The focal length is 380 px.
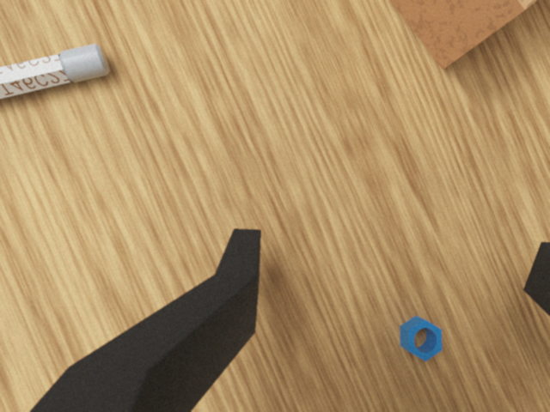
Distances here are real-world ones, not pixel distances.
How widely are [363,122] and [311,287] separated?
66mm

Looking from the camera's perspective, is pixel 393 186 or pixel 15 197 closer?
pixel 15 197

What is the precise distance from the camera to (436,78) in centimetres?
15.1

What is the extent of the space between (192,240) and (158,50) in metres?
0.07

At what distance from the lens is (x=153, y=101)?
133 mm

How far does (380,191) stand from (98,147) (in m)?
0.10

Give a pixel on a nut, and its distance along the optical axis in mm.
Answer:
[430,342], 139 mm

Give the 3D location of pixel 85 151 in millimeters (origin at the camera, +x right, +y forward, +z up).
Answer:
(-65, 129, 19)

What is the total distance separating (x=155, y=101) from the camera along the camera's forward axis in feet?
0.44

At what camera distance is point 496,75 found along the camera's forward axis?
15.5 centimetres

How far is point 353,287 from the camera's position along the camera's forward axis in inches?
5.49

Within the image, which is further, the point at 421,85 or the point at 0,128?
the point at 421,85

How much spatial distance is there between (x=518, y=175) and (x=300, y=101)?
9.5 centimetres

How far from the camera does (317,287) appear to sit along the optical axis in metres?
0.14

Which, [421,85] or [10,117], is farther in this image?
[421,85]

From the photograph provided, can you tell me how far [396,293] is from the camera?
142 millimetres

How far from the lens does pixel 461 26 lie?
0.13 m

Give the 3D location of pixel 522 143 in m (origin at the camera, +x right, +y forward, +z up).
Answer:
(0.102, 0.155, 0.026)
